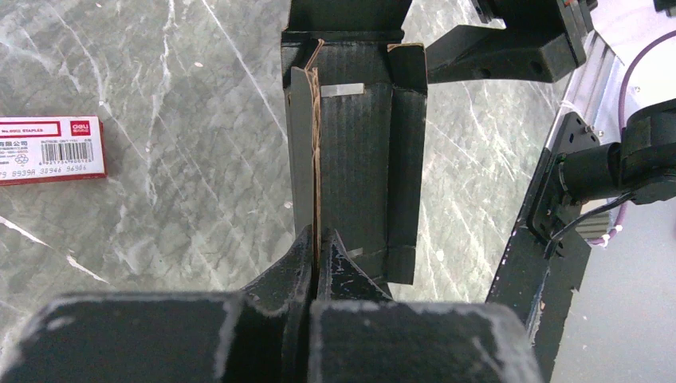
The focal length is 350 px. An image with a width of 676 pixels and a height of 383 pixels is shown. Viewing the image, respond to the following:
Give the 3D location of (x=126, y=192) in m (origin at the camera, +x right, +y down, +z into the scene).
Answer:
(-0.144, -0.001, 0.233)

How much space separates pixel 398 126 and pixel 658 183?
0.283 metres

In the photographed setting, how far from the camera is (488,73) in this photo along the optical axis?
195 mm

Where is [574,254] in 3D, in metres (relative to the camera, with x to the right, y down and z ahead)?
(0.293, 0.075, 0.421)

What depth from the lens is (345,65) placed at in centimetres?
19.7

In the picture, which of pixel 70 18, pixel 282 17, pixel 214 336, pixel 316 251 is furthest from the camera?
pixel 282 17

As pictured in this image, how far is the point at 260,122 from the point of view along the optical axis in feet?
0.930

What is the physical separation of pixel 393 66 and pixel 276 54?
13.4cm

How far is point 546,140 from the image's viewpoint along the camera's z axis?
44.6 centimetres

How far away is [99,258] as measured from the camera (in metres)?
0.220

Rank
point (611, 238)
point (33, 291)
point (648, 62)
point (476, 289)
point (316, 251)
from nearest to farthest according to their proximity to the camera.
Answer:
1. point (316, 251)
2. point (33, 291)
3. point (476, 289)
4. point (611, 238)
5. point (648, 62)

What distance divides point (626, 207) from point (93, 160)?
0.637 m

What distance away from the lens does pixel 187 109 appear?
26.0cm

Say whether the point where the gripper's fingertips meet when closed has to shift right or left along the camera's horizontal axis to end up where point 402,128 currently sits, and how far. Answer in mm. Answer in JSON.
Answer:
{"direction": "right", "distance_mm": 48}

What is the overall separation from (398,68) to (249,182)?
0.460 feet

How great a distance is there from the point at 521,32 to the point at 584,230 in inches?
14.57

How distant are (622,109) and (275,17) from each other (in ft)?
1.816

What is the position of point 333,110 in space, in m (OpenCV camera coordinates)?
(-0.002, -0.049, 0.204)

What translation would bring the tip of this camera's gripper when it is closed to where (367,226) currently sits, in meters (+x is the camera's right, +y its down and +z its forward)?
(0.027, 0.006, 0.095)

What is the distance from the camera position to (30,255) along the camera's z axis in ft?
0.676

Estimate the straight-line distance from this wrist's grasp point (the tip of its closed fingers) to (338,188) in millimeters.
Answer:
76

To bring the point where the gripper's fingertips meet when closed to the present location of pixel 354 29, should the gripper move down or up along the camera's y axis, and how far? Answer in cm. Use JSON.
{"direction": "up", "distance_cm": 10.9}

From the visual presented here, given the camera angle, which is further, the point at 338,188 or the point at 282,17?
the point at 282,17

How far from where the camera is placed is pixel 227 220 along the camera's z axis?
0.259 metres

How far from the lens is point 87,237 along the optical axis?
22.0cm

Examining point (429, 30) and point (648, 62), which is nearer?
point (429, 30)
